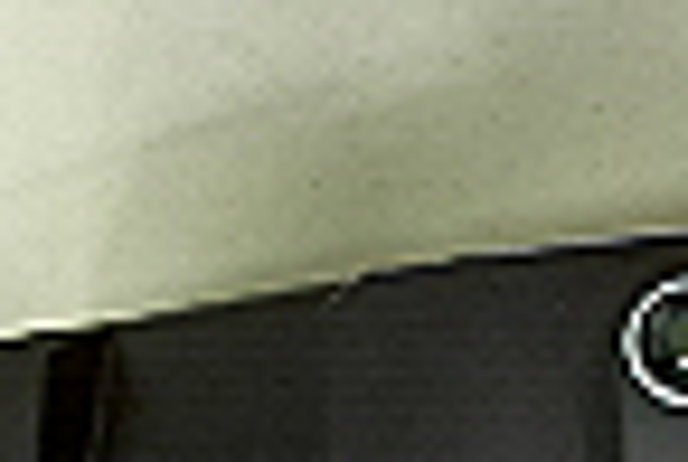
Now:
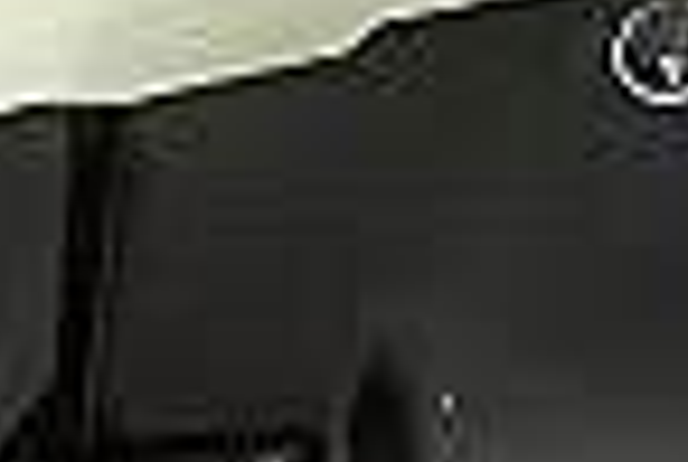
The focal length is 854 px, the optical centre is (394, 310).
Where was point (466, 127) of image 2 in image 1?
[454, 411]
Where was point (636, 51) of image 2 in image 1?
[653, 349]
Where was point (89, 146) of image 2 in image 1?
[70, 380]
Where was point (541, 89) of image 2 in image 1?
[541, 371]
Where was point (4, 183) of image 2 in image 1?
out of view
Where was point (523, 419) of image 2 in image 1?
out of view
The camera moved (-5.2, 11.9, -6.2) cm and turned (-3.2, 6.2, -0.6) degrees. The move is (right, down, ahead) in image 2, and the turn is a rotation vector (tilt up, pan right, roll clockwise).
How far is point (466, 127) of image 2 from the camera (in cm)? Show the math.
Same point in image 1: (454, 411)
Lens distortion: small
Without the rotation = (454, 411) rotated by (3.2, -6.2, 0.6) degrees = (361, 363)
Shift in y = 363 − 127 = 236 px
Pixels from centre = 363 − 310 = 53 px
Depth = (focal length × move down − pixels from centre × move ahead) / shift = (854 × 11.9 − 53 × (-6.2)) / 236 = (10162.6 − (-328.6)) / 236 = 10491.2 / 236 = 44.5 cm
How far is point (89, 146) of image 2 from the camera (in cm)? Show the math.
Same point in image 1: (70, 380)
Lens distortion: small
Without the rotation = (70, 380) rotated by (3.2, -6.2, 0.6) degrees = (-40, 330)
Shift in y = 330 − 146 = 184 px
Pixels from centre = 330 − 310 = 20 px
Depth = (focal length × move down − pixels from centre × move ahead) / shift = (854 × 11.9 − 20 × (-6.2)) / 184 = (10162.6 − (-124)) / 184 = 10286.6 / 184 = 55.9 cm
